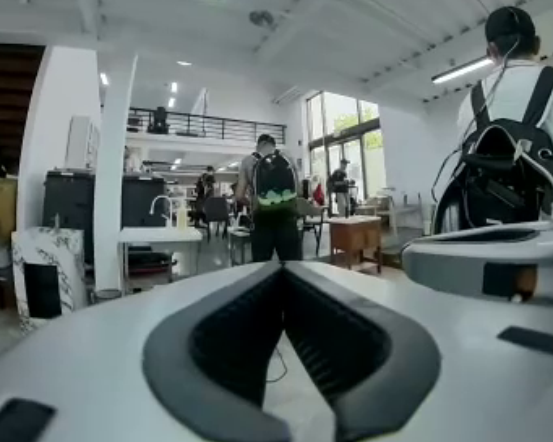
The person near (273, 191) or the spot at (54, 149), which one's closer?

The person near (273, 191)

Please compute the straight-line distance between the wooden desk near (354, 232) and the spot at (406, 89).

About 2.81 m

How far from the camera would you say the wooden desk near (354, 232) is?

About 3.02 m

